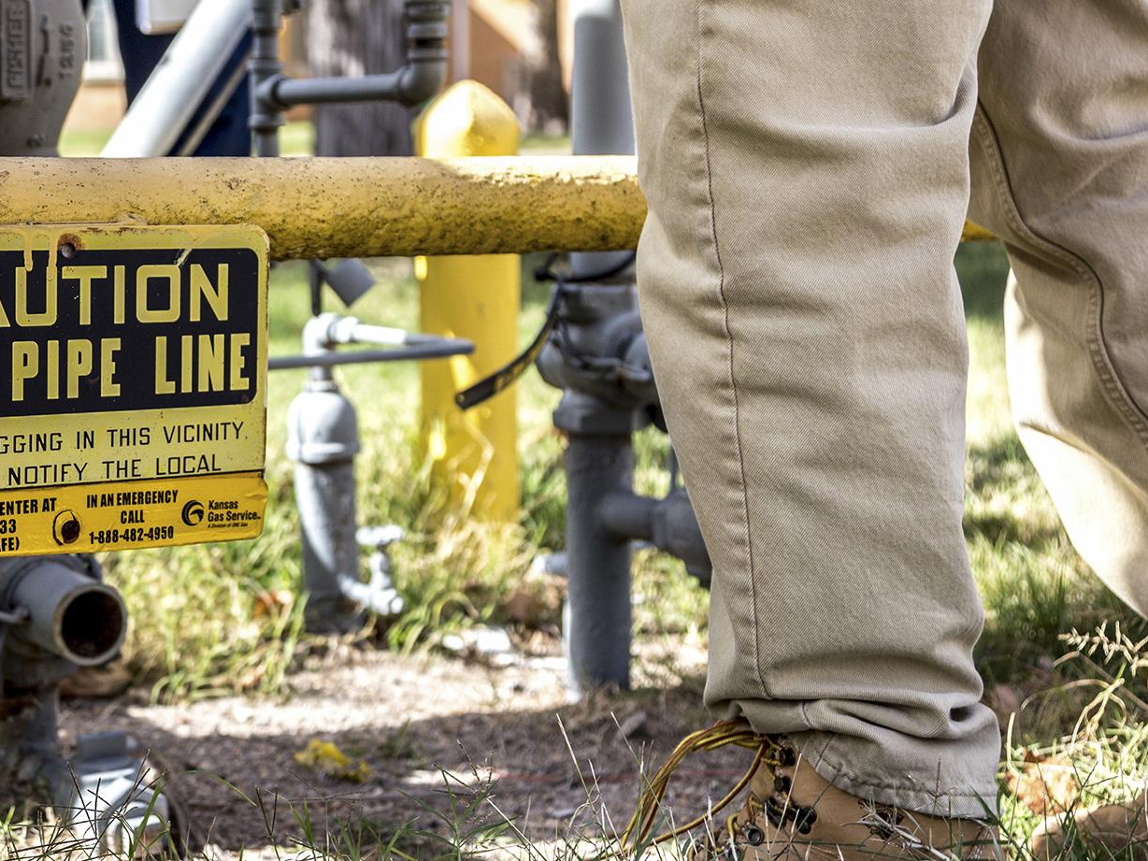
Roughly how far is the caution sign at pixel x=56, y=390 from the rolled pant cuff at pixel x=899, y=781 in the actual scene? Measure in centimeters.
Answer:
77.7 cm
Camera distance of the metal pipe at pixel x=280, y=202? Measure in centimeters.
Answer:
242.8 cm
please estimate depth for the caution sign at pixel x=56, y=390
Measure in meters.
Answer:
2.316 m
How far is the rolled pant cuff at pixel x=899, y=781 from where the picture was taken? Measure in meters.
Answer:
2.235 m
